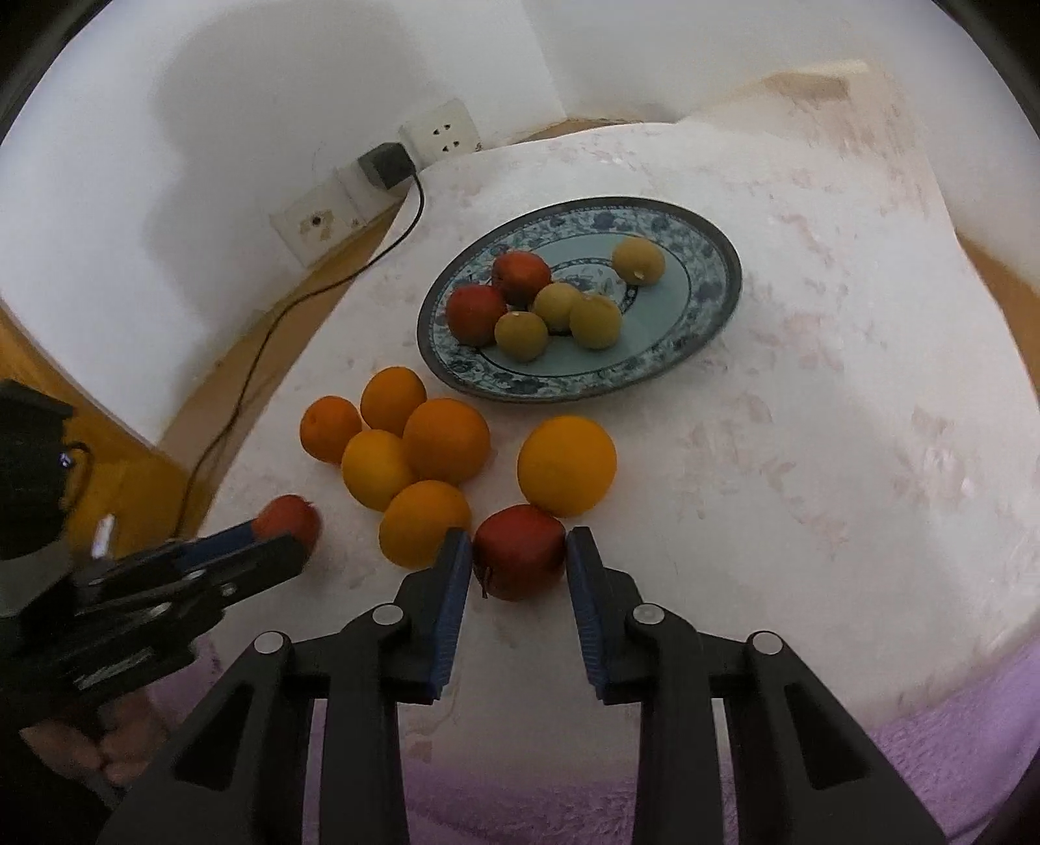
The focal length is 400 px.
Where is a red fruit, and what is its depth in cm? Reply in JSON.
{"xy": [518, 546], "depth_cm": 11.7}
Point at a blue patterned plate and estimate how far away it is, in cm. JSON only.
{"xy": [669, 318], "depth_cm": 17.6}
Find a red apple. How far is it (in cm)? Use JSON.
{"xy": [518, 274], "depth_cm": 19.2}
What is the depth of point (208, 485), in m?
0.257
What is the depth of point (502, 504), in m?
0.160
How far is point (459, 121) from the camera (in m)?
0.386
